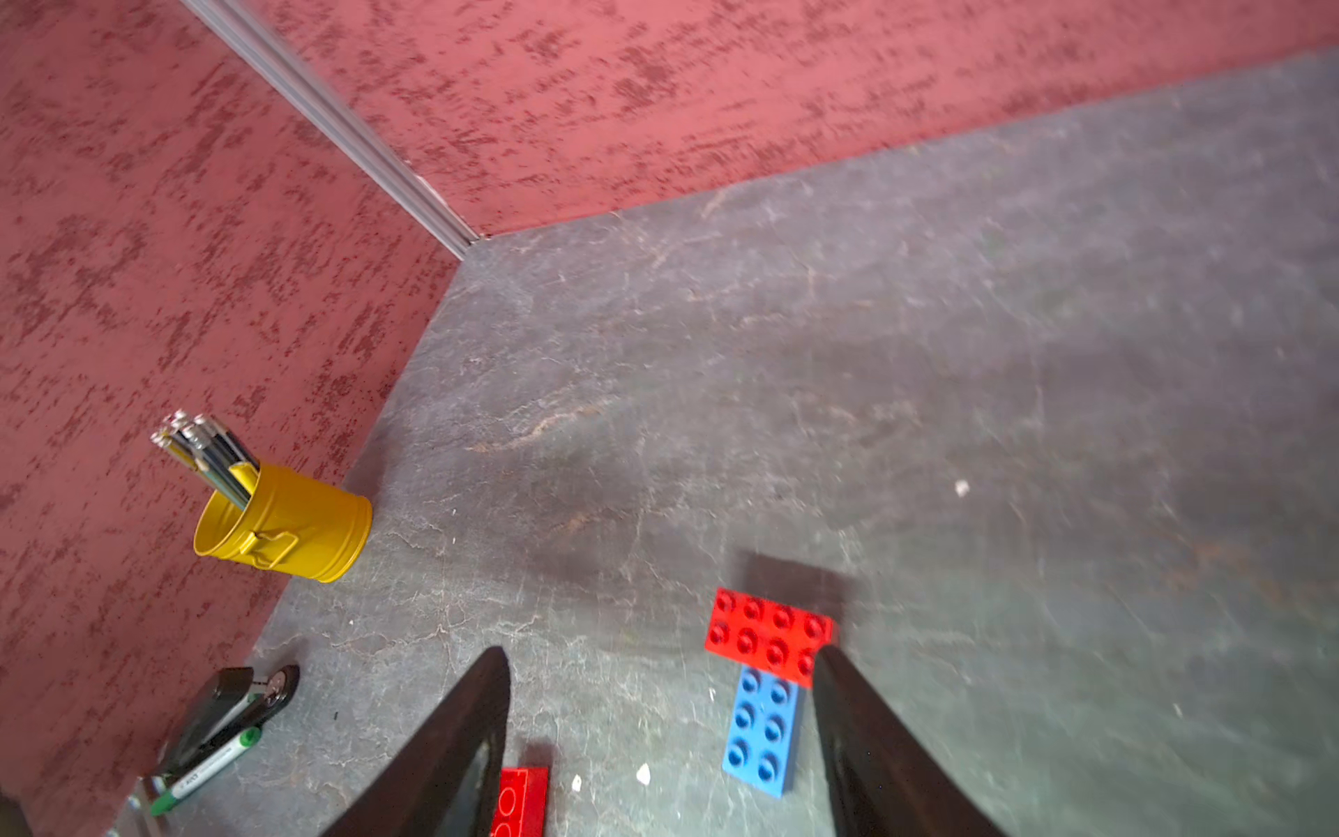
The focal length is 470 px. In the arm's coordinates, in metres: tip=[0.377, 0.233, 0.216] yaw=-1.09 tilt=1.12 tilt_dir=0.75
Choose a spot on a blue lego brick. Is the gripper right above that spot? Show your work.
Blue lego brick: at (764, 716)
Where the gripper would land: (852, 722)
Gap right in the image ≈ -0.040 m
Gap up in the image ≈ 0.003 m
Image right, in the arm's axes = (cos(yaw), sin(yaw)) = (cos(-1.09), sin(-1.09)) = (0.462, -0.887)
Image up, in the arm's axes = (-sin(yaw), cos(yaw)) = (0.887, 0.462)
Move = gap right × image right + gap up × image up = -0.040 × (0.462, -0.887) + 0.003 × (0.887, 0.462) = (-0.016, 0.037) m
New position = tip + move = (0.377, 0.233) + (-0.016, 0.037) = (0.361, 0.270) m
Length of the move = √((-0.016)² + 0.037²) = 0.040 m
Lined up (within 0.02 m)? 0.040 ≥ 0.02, so no
